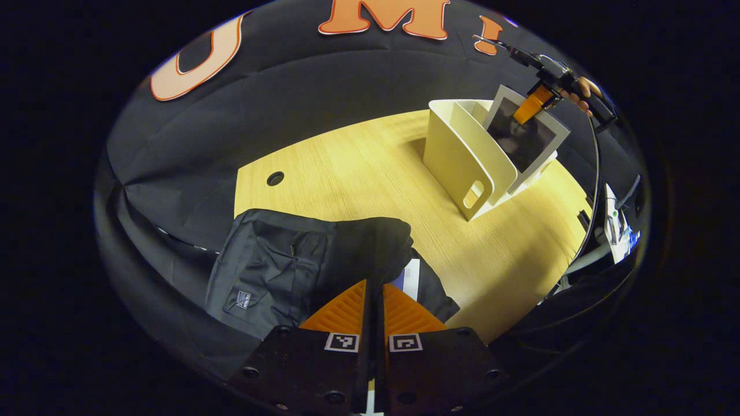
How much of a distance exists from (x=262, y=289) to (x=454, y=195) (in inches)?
17.62

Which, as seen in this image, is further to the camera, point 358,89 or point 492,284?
point 358,89

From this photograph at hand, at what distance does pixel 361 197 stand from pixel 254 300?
33.1cm

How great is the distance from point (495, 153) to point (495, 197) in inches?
4.85

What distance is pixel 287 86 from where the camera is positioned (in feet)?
1.085

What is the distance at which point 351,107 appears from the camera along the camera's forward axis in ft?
1.599

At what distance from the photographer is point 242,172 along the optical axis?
51.3 centimetres

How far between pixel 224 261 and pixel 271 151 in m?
0.422

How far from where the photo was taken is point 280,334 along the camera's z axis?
6.1 cm

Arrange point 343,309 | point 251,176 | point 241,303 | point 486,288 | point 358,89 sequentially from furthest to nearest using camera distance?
1. point 251,176
2. point 358,89
3. point 486,288
4. point 241,303
5. point 343,309

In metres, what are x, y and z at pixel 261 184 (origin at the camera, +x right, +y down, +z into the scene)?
(-0.318, -0.090, 0.473)

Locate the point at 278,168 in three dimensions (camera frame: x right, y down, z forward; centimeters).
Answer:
(-27.3, -14.9, 50.0)

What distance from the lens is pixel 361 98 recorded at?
466 millimetres

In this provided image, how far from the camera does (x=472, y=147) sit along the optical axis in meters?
0.362

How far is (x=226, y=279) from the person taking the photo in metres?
0.239

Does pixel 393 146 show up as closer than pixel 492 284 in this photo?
No

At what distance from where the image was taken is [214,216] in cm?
52.1

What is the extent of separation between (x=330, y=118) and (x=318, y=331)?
59.1cm

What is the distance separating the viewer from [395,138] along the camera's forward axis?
532 mm

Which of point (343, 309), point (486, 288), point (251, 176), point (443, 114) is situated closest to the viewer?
point (343, 309)

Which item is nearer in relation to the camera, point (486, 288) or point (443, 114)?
point (486, 288)

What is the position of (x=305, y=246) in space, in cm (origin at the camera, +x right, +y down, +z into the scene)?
(-11.3, 7.1, 31.2)

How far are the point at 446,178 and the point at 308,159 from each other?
0.387 metres
